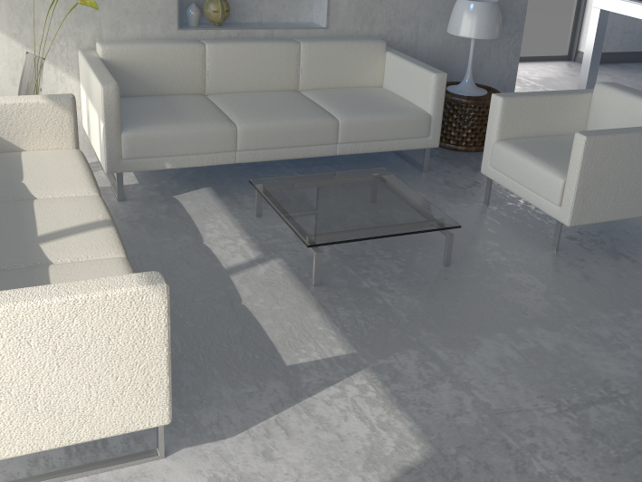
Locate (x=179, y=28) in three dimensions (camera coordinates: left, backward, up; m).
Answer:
(0.81, -4.61, 1.22)

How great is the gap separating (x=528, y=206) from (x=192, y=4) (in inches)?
88.9

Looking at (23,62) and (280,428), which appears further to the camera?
(23,62)

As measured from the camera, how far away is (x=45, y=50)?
440 centimetres

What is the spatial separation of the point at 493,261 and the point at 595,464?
4.50 feet

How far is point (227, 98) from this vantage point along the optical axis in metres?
4.51

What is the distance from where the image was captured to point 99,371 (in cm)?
209

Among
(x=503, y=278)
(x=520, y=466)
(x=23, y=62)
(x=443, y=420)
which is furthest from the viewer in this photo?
(x=23, y=62)

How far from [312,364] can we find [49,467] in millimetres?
914

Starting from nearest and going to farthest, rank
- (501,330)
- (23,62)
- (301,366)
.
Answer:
(301,366), (501,330), (23,62)

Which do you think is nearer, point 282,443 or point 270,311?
point 282,443

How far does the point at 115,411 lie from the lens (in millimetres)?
2159

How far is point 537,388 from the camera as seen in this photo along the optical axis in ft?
9.02

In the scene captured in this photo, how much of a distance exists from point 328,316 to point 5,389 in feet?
4.48

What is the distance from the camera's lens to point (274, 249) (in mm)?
3637

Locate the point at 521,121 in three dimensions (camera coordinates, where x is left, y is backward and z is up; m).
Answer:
(-1.04, -4.12, 0.62)

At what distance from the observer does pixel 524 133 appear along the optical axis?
13.7 feet

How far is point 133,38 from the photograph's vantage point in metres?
4.54

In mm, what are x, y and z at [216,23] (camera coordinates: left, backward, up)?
(618, -4773, 1296)

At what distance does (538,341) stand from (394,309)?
570 millimetres

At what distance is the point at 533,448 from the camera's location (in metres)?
2.46

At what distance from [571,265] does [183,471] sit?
2.11 metres
